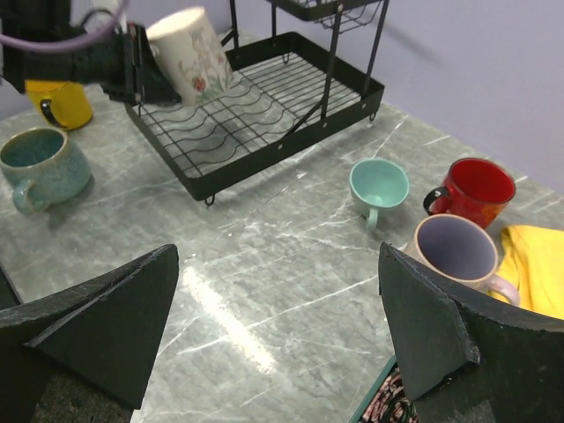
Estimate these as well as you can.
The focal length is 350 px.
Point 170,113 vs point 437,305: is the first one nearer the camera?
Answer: No.
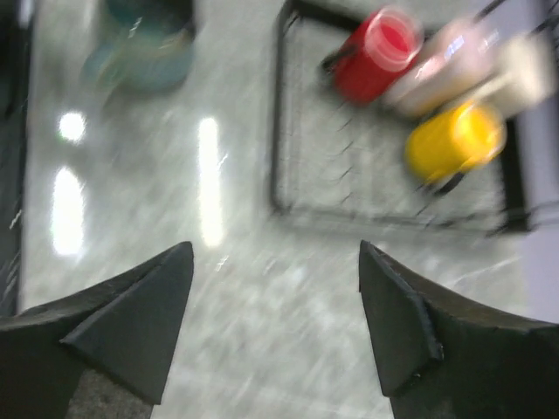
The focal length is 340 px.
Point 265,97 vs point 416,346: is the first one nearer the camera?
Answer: No.
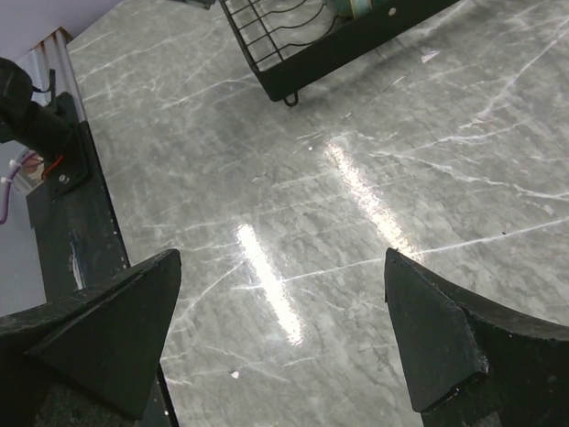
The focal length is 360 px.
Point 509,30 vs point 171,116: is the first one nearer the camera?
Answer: Yes.
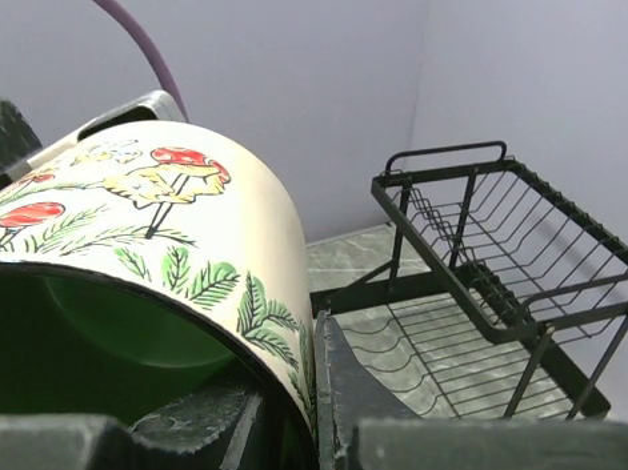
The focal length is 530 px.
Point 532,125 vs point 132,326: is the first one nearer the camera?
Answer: No.
